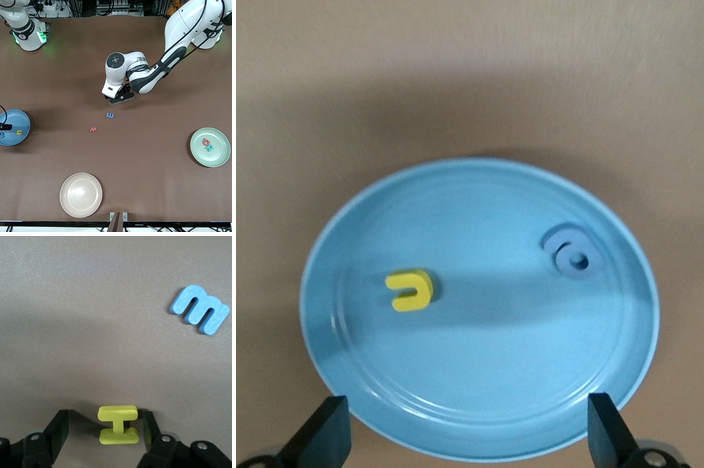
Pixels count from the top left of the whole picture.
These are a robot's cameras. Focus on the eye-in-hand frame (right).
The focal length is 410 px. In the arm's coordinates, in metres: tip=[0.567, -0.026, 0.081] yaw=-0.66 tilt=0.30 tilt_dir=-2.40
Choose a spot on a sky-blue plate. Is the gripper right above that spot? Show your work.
Sky-blue plate: at (473, 198)
Spot straight below the gripper: (483, 297)
Error right in the picture ≈ -0.003 m
Error up in the picture ≈ 0.061 m
Picture right, in the arm's axes = (cos(yaw), sin(yaw)) = (cos(-0.66), sin(-0.66)) = (0.790, -0.613)
Picture up, in the arm's axes = (-sin(yaw), cos(yaw)) = (0.613, 0.790)
Move = error right × picture right + error up × picture up = -0.003 × (0.790, -0.613) + 0.061 × (0.613, 0.790) = (0.035, 0.050) m
New position = tip + move = (0.567, -0.026) + (0.035, 0.050) = (0.602, 0.024) m
Distance to move = √(0.035² + 0.050²) = 0.061 m
Lined up (within 0.02 m)? 0.061 ≥ 0.02, so no
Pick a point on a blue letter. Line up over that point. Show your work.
Blue letter: at (573, 255)
Spot straight below the gripper: (483, 297)
Error right in the picture ≈ 0.051 m
Error up in the picture ≈ 0.028 m
Picture right, in the arm's axes = (cos(yaw), sin(yaw)) = (cos(-0.66), sin(-0.66)) = (0.790, -0.613)
Picture up, in the arm's axes = (-sin(yaw), cos(yaw)) = (0.613, 0.790)
Move = error right × picture right + error up × picture up = 0.051 × (0.790, -0.613) + 0.028 × (0.613, 0.790) = (0.057, -0.009) m
New position = tip + move = (0.567, -0.026) + (0.057, -0.009) = (0.624, -0.035) m
Distance to move = √(0.057² + (-0.009)²) = 0.058 m
Lined up before moving (within 0.02 m)? 0.058 ≥ 0.02, so no
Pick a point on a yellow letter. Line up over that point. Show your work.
Yellow letter: at (427, 290)
Spot straight below the gripper: (483, 297)
Error right in the picture ≈ -0.031 m
Error up in the picture ≈ 0.007 m
Picture right, in the arm's axes = (cos(yaw), sin(yaw)) = (cos(-0.66), sin(-0.66)) = (0.790, -0.613)
Picture up, in the arm's axes = (-sin(yaw), cos(yaw)) = (0.613, 0.790)
Move = error right × picture right + error up × picture up = -0.031 × (0.790, -0.613) + 0.007 × (0.613, 0.790) = (-0.020, 0.025) m
New position = tip + move = (0.567, -0.026) + (-0.020, 0.025) = (0.547, -0.001) m
Distance to move = √((-0.020)² + 0.025²) = 0.032 m
Lined up before moving (within 0.02 m)? 0.032 ≥ 0.02, so no
